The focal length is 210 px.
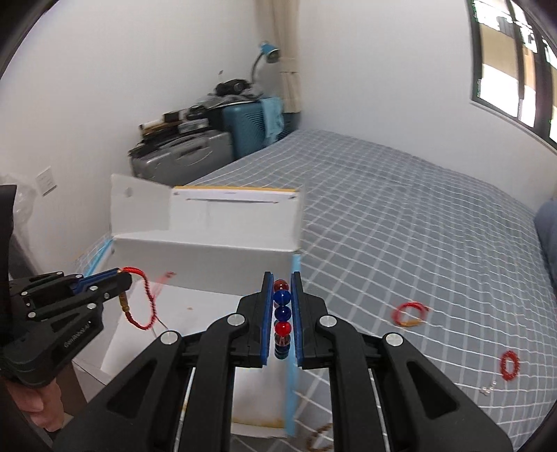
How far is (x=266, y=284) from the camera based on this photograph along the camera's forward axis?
0.109 metres

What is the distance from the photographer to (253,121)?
97.5cm

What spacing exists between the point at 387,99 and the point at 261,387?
1.221 meters

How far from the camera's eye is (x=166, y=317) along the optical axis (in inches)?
12.39

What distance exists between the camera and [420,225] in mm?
563

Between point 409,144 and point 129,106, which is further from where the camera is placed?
point 409,144

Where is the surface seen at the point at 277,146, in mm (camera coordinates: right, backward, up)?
(-34, -1061, 416)

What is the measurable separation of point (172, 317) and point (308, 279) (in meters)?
0.266

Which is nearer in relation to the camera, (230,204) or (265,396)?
(265,396)

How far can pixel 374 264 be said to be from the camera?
0.438 m

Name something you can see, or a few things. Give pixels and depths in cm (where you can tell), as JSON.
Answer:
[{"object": "red cord bracelet", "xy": [409, 313]}, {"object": "red bead bracelet", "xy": [509, 363]}, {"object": "brown bead string", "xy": [318, 438]}, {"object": "box", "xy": [209, 243], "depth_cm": 29.5}, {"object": "grey checked bed", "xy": [400, 226], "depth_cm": 56.4}]

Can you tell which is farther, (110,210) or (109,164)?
(109,164)

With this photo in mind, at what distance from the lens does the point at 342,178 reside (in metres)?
0.808

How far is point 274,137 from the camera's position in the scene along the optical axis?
1.104 m

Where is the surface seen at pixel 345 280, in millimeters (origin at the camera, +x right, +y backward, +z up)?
(121, -402, -106)

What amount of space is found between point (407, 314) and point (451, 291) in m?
0.155

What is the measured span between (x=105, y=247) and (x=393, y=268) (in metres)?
0.581

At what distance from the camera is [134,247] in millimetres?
311
